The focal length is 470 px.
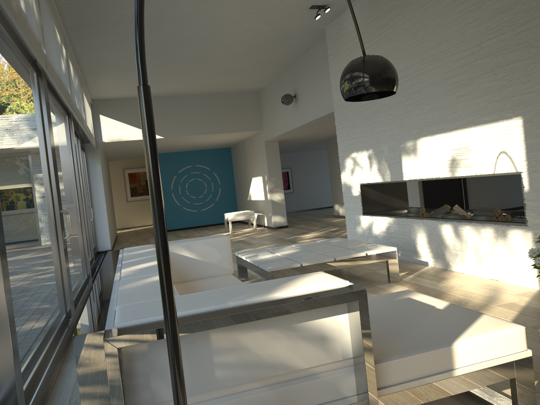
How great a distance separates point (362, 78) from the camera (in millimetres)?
2162

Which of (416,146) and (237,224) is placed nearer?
(416,146)

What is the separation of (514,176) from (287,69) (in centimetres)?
475

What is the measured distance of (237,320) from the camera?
133cm

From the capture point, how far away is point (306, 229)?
9.57 m

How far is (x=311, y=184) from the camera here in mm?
15449

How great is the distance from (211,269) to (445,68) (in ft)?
8.88

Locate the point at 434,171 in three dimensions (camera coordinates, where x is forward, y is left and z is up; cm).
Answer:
(448, -157, 24)

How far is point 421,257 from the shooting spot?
485 cm

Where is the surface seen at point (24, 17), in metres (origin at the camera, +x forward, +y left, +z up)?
(3.03, 1.59, 1.16)

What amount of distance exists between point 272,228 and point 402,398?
8.86m

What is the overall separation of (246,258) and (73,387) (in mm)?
2219

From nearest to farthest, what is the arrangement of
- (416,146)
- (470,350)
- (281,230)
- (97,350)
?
(97,350)
(470,350)
(416,146)
(281,230)

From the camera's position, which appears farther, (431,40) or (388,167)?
(388,167)

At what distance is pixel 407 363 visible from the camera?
1.59 m

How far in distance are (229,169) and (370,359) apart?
1226cm

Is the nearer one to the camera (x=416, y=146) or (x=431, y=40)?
(x=431, y=40)

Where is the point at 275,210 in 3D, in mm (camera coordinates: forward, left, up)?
(10339, -122, -314)

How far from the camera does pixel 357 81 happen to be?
2.17 meters

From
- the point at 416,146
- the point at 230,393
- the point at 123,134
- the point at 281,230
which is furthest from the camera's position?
the point at 281,230

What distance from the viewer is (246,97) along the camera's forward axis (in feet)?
33.4

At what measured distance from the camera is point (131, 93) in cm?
907

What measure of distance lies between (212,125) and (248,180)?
2464 mm
